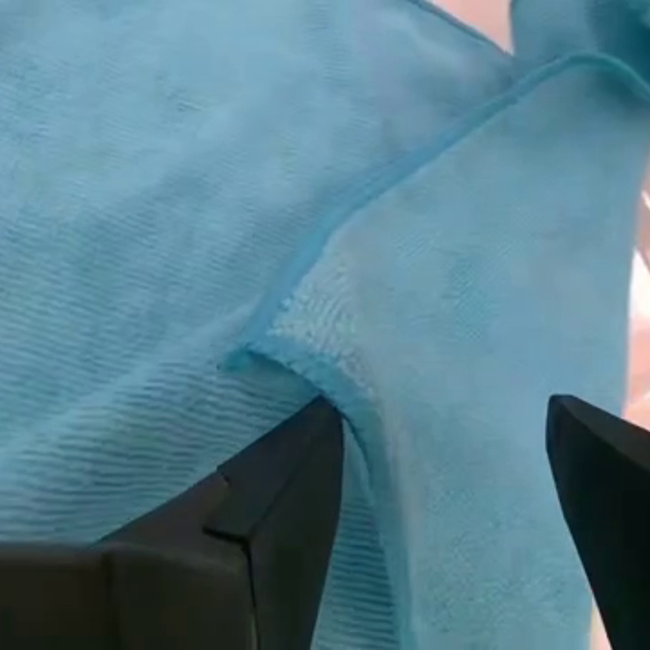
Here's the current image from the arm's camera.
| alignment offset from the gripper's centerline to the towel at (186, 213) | left by 69 millimeters and up by 30 millimeters |
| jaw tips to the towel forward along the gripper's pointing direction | 68 millimeters |
